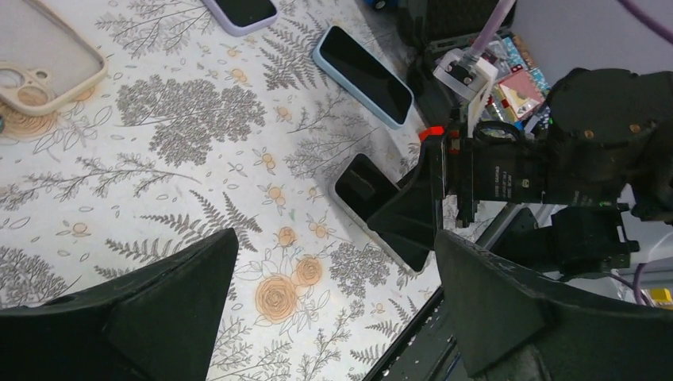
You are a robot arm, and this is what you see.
**Question:** Would you say the blue-cased phone at pixel (366, 75) is left or right of the gripper? Tell me briefly.
**Answer:** Right, that's it.

**Question:** Does the TCP fall short of the blue-cased phone at pixel (366, 75) after 70 cm along its heading?
**Answer:** No.

